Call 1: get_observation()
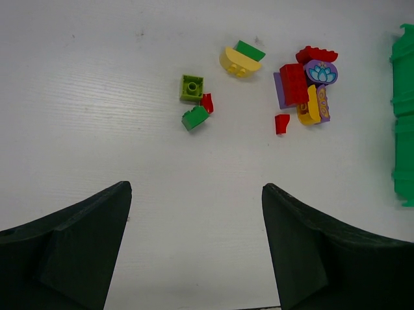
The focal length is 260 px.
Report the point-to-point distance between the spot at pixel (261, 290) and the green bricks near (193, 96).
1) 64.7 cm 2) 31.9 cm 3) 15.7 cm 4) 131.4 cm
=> 2)
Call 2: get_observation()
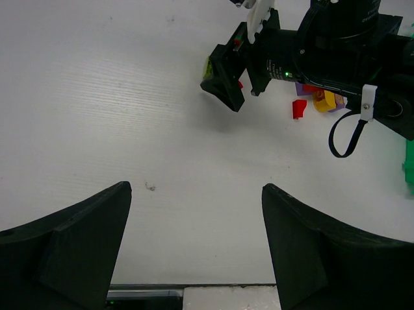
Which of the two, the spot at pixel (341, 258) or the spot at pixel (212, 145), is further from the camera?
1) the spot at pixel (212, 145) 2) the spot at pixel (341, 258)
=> 1)
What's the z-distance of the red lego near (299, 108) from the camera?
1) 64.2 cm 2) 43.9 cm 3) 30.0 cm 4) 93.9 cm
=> 2)
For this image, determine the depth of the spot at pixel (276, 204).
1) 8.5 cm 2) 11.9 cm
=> 2)
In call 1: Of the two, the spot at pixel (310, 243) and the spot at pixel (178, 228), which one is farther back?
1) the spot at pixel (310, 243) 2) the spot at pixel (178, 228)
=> 2)
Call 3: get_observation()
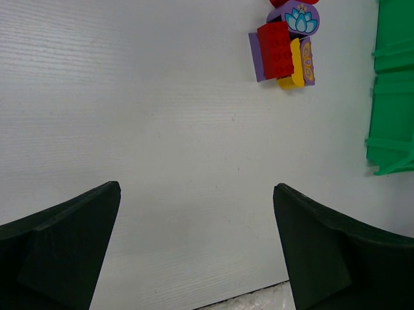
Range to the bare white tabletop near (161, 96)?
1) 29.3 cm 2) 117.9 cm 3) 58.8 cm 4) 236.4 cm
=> 1)
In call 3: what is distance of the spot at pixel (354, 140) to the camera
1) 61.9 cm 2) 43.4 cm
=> 2)
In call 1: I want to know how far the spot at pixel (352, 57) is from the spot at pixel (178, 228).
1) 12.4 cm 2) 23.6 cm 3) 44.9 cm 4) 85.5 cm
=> 3)
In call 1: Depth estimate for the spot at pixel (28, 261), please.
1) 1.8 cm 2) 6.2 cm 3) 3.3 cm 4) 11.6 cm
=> 2)
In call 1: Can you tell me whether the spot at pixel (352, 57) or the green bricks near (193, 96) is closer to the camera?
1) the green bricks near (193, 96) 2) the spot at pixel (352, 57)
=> 1)
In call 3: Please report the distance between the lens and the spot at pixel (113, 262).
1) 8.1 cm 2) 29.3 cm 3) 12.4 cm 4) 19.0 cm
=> 2)
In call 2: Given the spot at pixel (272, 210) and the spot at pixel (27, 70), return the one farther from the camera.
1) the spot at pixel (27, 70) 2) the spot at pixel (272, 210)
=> 1)
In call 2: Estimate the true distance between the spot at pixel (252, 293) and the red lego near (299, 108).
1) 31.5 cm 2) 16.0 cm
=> 1)
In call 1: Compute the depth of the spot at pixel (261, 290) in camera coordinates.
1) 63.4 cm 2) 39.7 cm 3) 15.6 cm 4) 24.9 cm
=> 2)
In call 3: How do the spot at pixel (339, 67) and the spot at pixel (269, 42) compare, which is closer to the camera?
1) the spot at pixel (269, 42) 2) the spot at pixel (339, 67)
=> 1)
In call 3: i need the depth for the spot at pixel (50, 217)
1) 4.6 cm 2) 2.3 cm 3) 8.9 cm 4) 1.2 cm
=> 3)
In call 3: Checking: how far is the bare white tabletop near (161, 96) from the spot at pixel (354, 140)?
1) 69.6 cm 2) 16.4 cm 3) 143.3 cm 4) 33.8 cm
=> 4)
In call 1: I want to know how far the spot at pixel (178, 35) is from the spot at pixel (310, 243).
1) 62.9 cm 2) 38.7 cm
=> 2)
